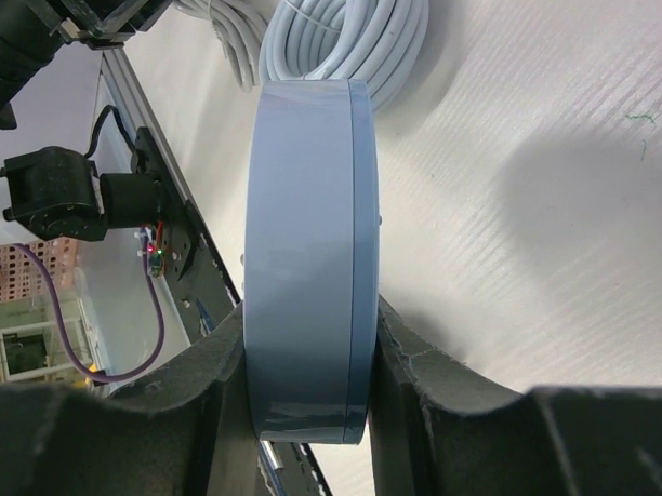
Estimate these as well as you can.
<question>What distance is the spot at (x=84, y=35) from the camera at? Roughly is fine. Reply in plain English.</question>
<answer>That's 26 cm.</answer>
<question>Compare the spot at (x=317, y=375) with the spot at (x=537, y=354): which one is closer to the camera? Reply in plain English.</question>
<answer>It looks like the spot at (x=317, y=375) is nearer.</answer>
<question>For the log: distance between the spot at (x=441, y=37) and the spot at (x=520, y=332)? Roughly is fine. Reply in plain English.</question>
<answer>approx 15 cm</answer>
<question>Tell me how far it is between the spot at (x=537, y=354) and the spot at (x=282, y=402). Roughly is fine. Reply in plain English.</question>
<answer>15 cm or so.</answer>
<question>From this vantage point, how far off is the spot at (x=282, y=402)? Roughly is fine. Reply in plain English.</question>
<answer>Looks like 11 cm.</answer>
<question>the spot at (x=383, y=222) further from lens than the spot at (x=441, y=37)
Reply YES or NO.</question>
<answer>YES</answer>
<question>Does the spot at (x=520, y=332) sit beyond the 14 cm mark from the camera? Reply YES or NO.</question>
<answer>YES</answer>
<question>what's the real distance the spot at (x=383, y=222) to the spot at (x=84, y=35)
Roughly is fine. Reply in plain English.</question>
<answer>Around 21 cm.</answer>
